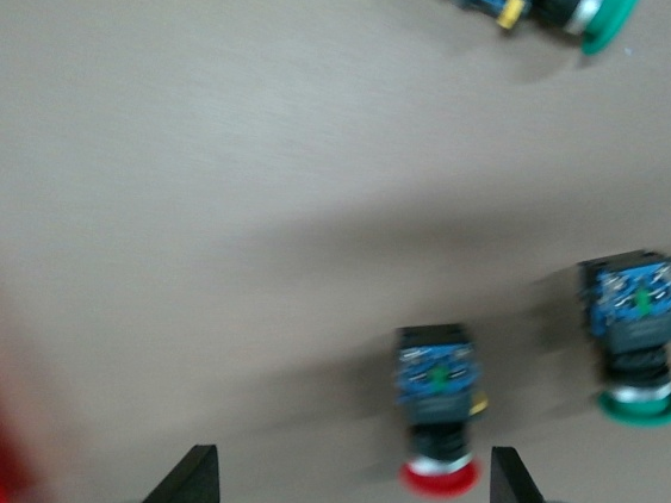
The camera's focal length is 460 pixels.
Gripper-to-red-capped button at pixel [435, 408] alignment offset, please.
Answer: right: 3.3 cm, up: 0.1 cm
Gripper-to-standing green-capped switch at pixel [639, 337] alignment offset, please.
Answer: right: 12.2 cm, up: 3.4 cm
how far forward must the claw go to be level with the red-capped button at pixel [435, 408]
Answer: approximately 4.6 cm
